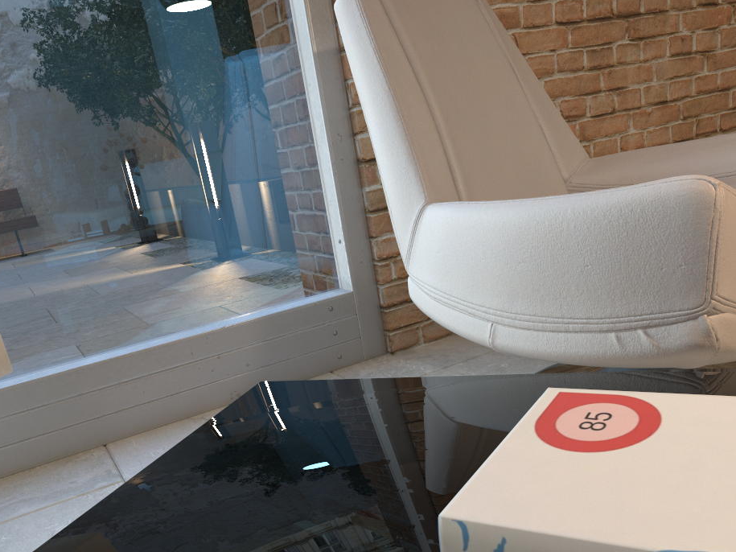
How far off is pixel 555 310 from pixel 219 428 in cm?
58

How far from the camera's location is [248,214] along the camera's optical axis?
2.06 meters

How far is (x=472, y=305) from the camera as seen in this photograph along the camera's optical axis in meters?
1.33

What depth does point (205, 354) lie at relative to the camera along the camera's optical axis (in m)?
1.96

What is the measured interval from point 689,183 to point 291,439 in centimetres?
63

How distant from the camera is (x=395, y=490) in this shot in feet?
2.09

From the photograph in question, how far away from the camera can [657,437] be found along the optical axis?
545 mm

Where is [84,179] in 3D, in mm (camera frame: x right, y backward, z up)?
(-725, -1847, 241)

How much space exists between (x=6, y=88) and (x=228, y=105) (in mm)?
550

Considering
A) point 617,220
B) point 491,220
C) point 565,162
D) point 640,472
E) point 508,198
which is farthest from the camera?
point 565,162

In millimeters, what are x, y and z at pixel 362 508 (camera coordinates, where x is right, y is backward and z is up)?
(-5, -613, -210)

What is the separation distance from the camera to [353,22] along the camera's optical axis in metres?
1.67

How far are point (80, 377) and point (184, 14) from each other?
980 mm

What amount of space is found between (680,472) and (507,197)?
4.29 ft

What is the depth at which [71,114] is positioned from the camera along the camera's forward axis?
183cm

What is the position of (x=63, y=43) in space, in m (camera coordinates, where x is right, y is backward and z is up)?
(-0.74, -1.81, 0.56)

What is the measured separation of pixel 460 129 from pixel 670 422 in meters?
1.20

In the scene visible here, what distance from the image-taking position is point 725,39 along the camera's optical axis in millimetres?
2805

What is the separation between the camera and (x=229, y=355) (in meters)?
2.00

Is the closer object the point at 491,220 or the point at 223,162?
the point at 491,220

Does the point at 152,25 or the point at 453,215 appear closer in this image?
the point at 453,215

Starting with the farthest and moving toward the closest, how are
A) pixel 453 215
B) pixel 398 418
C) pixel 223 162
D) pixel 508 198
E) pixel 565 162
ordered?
pixel 223 162 > pixel 565 162 > pixel 508 198 > pixel 453 215 > pixel 398 418

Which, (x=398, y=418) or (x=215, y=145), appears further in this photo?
(x=215, y=145)
